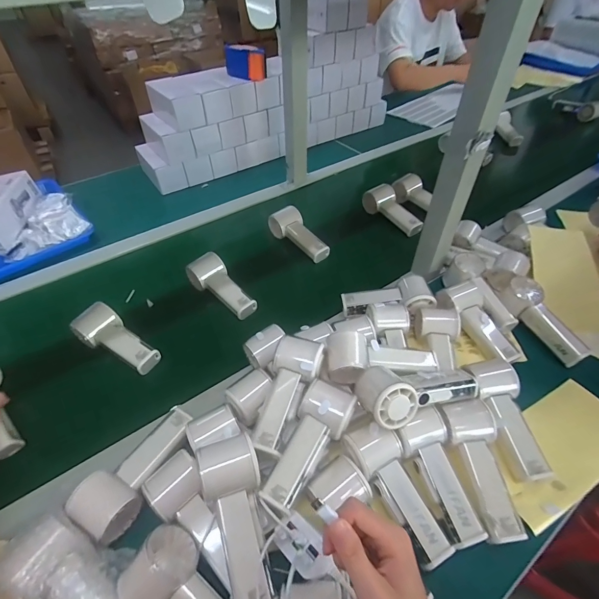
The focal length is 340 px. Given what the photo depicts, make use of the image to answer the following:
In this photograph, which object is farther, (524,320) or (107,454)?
(524,320)

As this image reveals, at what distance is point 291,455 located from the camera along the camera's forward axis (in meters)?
0.388

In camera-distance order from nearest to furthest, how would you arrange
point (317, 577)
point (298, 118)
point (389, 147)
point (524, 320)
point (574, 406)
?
point (317, 577)
point (574, 406)
point (524, 320)
point (298, 118)
point (389, 147)

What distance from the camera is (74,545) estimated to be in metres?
0.345

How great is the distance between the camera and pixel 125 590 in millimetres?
316

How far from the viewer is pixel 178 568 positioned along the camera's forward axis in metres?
0.326

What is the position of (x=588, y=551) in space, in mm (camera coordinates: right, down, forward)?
(574, 501, 685)

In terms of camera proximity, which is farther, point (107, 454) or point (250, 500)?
point (107, 454)

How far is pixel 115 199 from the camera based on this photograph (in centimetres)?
100.9

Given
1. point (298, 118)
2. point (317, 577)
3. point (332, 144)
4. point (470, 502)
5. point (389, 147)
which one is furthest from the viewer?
point (332, 144)

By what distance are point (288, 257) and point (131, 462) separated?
0.491m

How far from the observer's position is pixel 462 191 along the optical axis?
0.522 m

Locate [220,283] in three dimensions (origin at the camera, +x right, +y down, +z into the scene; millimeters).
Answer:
(-144, -28, 623)

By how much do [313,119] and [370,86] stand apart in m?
0.222

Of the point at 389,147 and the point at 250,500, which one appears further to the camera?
the point at 389,147

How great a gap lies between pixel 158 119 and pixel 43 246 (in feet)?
1.395

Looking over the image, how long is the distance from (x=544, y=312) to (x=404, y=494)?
366mm

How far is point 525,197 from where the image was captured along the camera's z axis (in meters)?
1.082

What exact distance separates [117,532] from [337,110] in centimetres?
112.4

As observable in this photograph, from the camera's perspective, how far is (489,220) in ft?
3.718

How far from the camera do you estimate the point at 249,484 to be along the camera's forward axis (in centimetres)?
35.2

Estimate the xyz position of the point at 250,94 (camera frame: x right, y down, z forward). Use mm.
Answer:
(-123, -517, 868)

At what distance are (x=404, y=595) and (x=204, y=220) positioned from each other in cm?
79.8
